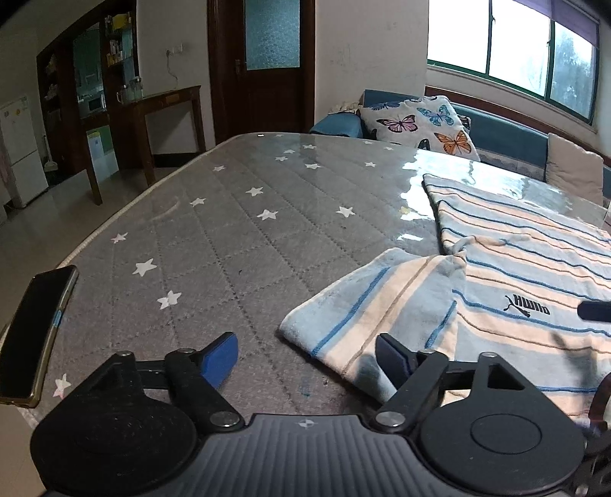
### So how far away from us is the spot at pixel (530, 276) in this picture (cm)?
23.4

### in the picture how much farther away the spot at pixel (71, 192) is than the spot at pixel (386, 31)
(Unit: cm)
94.3

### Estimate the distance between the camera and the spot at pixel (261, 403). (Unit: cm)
15.1

